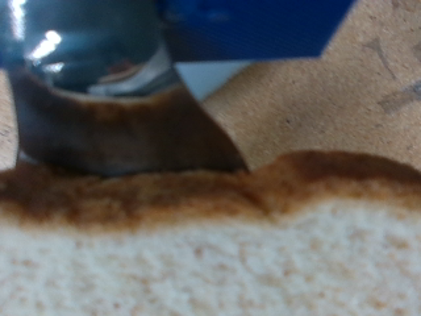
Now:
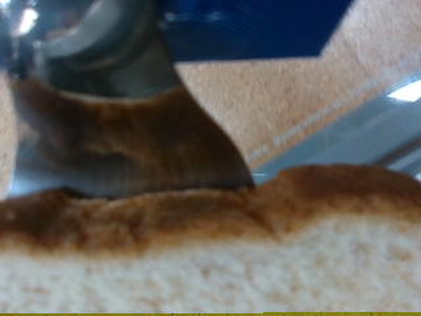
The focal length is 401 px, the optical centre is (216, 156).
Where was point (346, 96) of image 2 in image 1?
out of view
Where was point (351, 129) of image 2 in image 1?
out of view
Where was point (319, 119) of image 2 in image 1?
out of view
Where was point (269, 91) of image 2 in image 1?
[391, 151]
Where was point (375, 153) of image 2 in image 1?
out of view
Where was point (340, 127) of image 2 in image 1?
out of view
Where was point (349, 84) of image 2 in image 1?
out of view
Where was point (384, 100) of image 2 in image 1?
out of view
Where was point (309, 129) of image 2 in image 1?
out of view
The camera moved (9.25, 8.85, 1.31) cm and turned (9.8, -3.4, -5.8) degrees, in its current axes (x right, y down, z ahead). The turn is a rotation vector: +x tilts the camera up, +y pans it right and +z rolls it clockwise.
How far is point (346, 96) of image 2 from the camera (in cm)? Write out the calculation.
Same point in image 1: out of view, so can't triangulate
Depth by eye: about 22.5 cm
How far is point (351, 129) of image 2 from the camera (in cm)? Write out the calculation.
Same point in image 1: out of view, so can't triangulate
Depth by eye: about 16.2 cm
